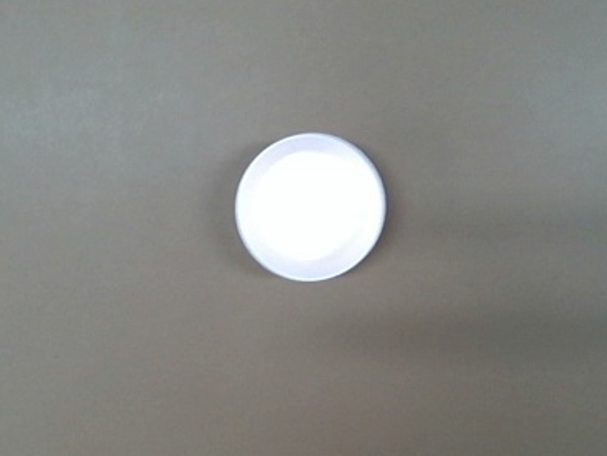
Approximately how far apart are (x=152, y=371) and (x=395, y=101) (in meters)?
0.323

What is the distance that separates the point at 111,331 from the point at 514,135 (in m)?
0.395

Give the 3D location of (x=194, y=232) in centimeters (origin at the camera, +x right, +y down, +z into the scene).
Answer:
(-9.7, 0.5, 56.7)

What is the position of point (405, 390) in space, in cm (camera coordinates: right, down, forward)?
(9.4, 15.0, 57.8)

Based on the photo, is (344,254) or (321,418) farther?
(321,418)

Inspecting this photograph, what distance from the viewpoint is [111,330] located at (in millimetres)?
573

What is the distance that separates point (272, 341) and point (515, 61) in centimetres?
31.7

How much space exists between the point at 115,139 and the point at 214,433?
0.282 metres

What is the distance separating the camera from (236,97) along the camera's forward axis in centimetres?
55.8

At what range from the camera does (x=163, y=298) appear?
57.1 cm

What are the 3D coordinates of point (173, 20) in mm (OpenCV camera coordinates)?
(-109, -172, 551)

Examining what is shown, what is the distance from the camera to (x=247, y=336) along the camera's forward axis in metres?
0.574

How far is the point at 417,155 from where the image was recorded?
562 millimetres

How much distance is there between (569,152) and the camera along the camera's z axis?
0.561 metres

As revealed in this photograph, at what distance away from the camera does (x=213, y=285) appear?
57.0cm

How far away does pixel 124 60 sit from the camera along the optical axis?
21.81 inches

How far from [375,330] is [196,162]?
0.715 ft

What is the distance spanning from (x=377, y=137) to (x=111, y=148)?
231 millimetres

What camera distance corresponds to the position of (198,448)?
0.582 meters
